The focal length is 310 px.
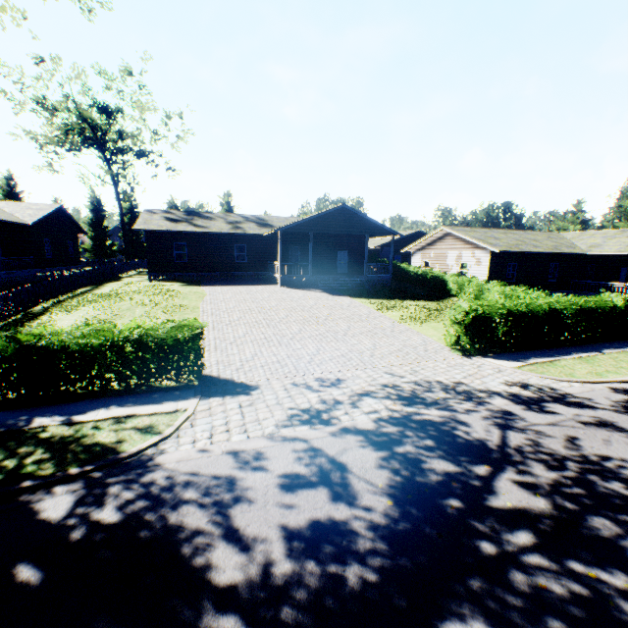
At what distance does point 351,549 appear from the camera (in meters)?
4.16

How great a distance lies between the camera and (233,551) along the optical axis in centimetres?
409

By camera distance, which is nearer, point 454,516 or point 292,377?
point 454,516

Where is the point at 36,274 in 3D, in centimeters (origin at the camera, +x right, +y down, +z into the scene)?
(-2219, -318, 2514)

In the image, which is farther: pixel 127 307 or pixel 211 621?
pixel 127 307

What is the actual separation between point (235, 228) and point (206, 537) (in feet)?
86.2

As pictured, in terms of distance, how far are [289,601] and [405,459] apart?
3.24m

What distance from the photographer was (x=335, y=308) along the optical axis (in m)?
19.0

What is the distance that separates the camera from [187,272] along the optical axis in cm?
2709

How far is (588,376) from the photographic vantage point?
10.3 metres

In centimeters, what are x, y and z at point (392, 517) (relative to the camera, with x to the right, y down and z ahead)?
(118, 303, 468)

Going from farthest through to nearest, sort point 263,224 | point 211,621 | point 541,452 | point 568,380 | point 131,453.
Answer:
point 263,224, point 568,380, point 541,452, point 131,453, point 211,621

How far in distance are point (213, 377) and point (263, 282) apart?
1774cm

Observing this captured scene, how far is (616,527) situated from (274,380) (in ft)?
25.4

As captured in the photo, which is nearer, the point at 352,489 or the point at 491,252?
the point at 352,489

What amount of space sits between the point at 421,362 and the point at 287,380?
517 centimetres

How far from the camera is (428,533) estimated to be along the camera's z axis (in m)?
4.42

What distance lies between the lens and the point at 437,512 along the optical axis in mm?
4785

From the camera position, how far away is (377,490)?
5.22 m

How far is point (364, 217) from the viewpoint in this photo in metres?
25.6

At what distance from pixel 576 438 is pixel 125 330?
11039mm

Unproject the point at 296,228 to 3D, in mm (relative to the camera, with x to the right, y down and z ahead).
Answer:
(-1338, -6691, 24469)

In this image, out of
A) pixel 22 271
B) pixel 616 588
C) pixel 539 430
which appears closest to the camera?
pixel 616 588
